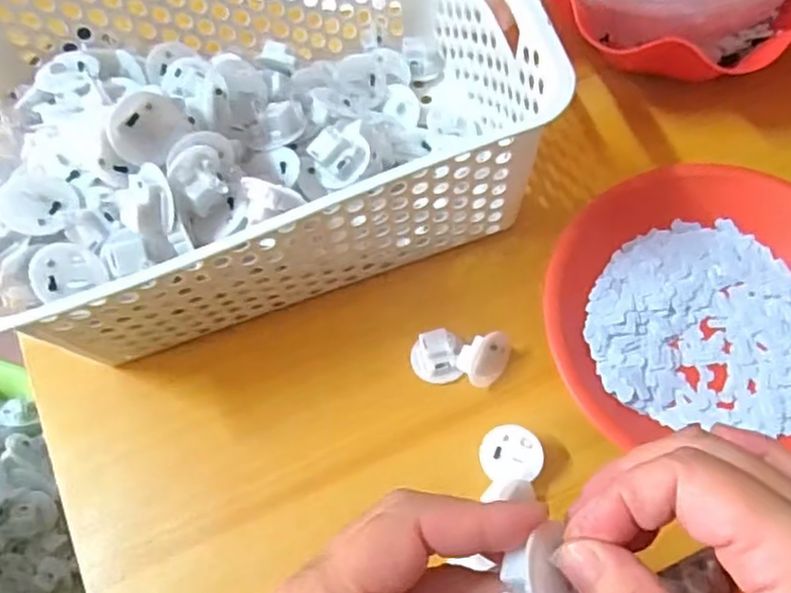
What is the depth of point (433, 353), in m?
0.382
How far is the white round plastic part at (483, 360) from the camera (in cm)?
38.7
